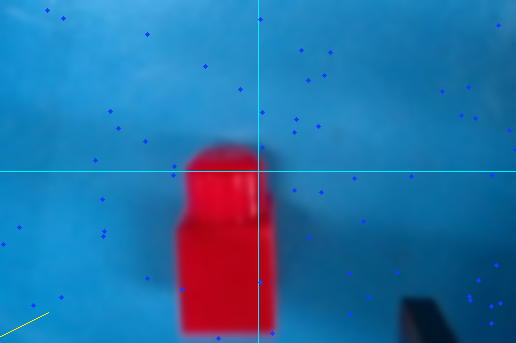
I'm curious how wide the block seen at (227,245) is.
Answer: Around 0.031 m
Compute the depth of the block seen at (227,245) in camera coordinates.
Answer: Around 0.221 m
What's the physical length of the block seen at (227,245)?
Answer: Around 0.062 m
